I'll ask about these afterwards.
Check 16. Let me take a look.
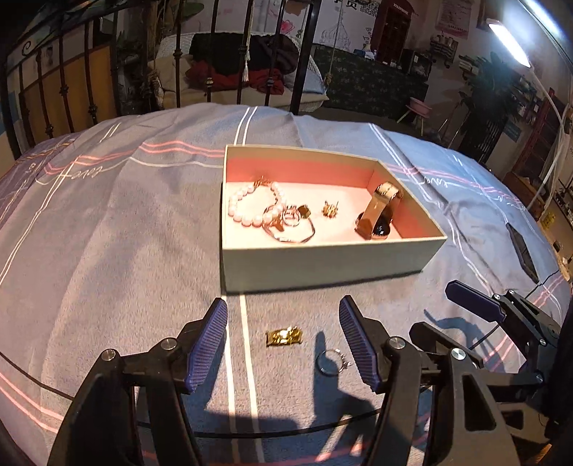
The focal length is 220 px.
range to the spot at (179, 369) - 2.4 in
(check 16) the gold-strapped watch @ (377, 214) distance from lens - 8.2 in
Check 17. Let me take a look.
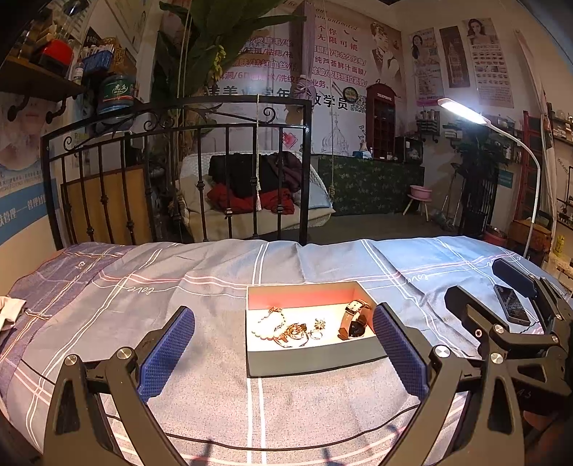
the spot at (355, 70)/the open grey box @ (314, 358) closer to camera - The open grey box @ (314, 358)
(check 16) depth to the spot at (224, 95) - 41.8 in
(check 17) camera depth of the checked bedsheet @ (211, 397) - 7.6 in
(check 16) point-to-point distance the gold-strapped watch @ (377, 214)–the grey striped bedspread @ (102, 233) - 10.9 in
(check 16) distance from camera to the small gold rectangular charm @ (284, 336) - 5.4 in
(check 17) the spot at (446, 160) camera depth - 98.4 in
